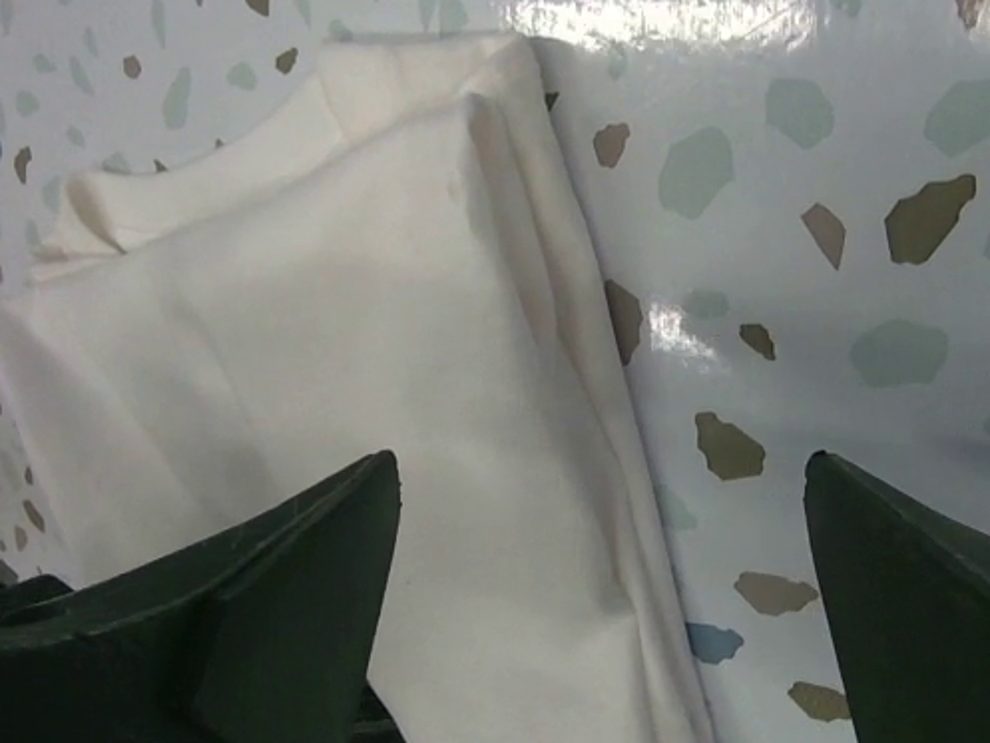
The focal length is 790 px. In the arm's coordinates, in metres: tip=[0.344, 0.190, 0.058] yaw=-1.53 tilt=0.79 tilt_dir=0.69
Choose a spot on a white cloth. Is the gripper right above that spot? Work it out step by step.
White cloth: at (363, 277)
Where the gripper would land: (705, 408)
Offset right in the picture ≈ -0.076 m
Offset up in the picture ≈ 0.030 m
Picture right, in the arm's axes = (cos(yaw), sin(yaw)) = (cos(-1.53), sin(-1.53)) = (0.041, -0.999)
Picture up, in the arm's axes = (-sin(yaw), cos(yaw)) = (0.999, 0.041)
Move = offset right · picture right + offset up · picture up = -0.076 · (0.041, -0.999) + 0.030 · (0.999, 0.041) = (0.027, 0.077) m
Goal = tip + move = (0.344, 0.190) + (0.027, 0.077) = (0.371, 0.267) m
Length of the move = √(0.027² + 0.077²) = 0.082 m
Lined up (within 0.02 m)? 0.082 ≥ 0.02, so no
